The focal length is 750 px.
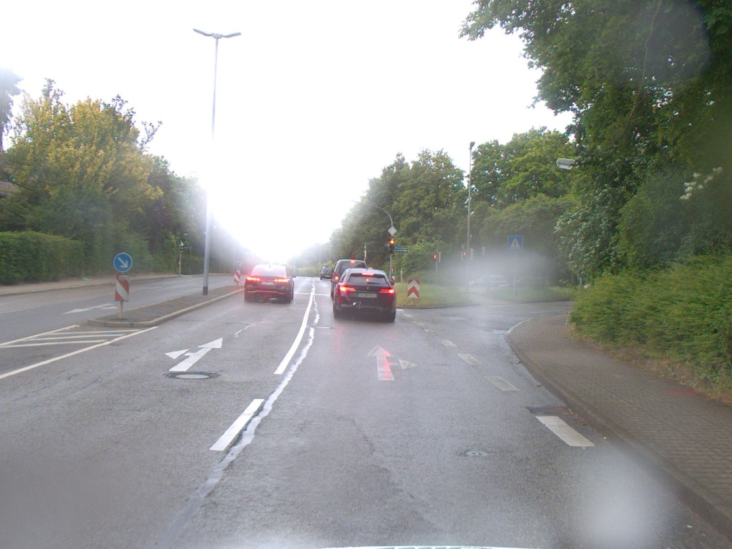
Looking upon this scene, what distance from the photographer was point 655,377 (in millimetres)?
10832

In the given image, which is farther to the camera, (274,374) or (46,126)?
(46,126)

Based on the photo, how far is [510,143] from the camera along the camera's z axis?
72.7 m

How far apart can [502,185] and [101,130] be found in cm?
3728

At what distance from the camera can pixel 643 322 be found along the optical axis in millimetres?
13267

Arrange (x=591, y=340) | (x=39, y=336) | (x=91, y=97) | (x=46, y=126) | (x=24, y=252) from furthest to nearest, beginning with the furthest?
1. (x=91, y=97)
2. (x=46, y=126)
3. (x=24, y=252)
4. (x=591, y=340)
5. (x=39, y=336)

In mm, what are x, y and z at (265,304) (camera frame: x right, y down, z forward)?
(-3840, 1087, 28956)

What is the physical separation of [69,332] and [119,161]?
34627 millimetres

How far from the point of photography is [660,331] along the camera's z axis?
1185 cm

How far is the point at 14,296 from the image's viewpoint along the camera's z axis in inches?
1158

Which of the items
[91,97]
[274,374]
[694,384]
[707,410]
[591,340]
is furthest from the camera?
[91,97]

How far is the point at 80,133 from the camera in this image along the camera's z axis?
1849 inches

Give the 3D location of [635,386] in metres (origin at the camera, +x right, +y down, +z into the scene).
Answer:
(3.59, 1.43, 9.84)

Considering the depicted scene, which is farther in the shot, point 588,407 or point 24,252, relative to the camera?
point 24,252

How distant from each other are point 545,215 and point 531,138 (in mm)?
35423

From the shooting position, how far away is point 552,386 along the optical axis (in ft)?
34.5

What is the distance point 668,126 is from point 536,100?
2.52 metres

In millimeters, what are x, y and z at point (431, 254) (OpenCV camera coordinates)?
(6451, -1910, 73793)

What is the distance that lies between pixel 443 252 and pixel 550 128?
16.0 metres

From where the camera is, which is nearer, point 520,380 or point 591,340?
point 520,380

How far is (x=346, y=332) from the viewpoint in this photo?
18354 millimetres

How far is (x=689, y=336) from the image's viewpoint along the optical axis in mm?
10625

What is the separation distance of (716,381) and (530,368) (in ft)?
12.2
